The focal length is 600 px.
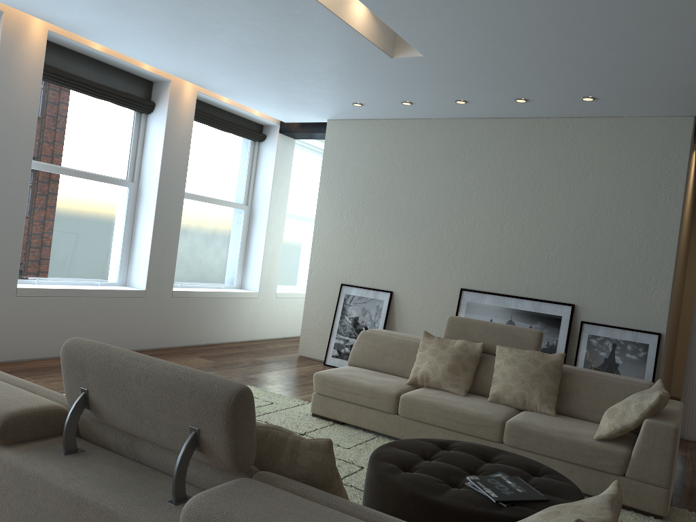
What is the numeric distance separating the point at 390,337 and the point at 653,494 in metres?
2.31

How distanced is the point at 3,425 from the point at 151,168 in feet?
16.9

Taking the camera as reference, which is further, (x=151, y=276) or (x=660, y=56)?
(x=151, y=276)

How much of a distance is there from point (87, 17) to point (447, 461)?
173 inches

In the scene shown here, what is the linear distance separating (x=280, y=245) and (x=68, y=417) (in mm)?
6727

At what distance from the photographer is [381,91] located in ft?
19.7

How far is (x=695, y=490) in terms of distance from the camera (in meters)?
4.25

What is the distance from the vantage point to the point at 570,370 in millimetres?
4556

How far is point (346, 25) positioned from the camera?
439 centimetres

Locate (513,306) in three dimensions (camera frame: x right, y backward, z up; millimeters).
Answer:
(1705, -6210, -466)

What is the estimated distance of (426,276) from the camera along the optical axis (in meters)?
6.76

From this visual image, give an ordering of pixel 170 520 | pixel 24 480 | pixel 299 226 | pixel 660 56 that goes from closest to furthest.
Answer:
pixel 170 520 < pixel 24 480 < pixel 660 56 < pixel 299 226

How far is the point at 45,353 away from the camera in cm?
572

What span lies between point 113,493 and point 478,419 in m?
2.90

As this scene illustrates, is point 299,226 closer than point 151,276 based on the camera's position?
No

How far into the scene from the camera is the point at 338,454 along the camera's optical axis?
4002 millimetres

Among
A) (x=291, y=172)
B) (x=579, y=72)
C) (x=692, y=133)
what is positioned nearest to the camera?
(x=579, y=72)

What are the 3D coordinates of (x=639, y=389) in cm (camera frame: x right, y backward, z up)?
(203, -421, -90)

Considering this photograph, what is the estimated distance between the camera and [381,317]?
22.8ft

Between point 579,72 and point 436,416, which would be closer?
point 436,416

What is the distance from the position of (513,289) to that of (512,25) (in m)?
2.98

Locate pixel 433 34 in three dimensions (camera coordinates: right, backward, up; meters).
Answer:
(0.62, -4.35, 1.64)

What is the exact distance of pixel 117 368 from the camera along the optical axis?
1.87 metres
